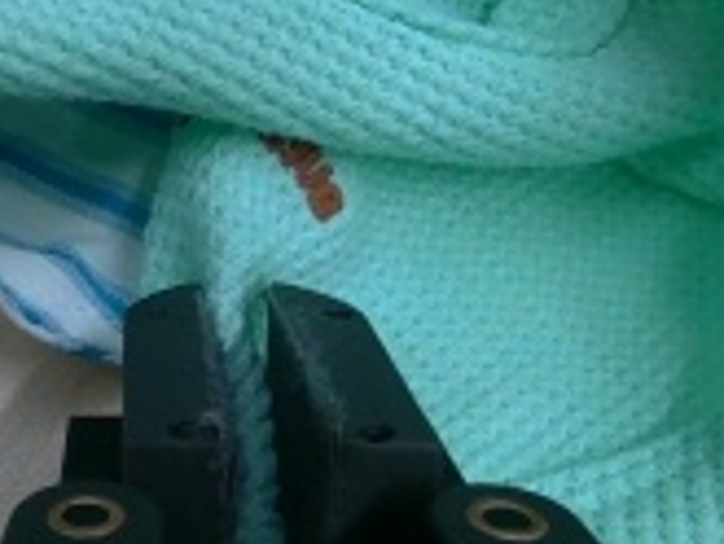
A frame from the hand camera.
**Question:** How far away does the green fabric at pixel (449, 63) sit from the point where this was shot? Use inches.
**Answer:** 3.9

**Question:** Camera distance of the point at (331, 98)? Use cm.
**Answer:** 9.6

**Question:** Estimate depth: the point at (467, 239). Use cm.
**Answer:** 11.2

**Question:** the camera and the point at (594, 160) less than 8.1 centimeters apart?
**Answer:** No.

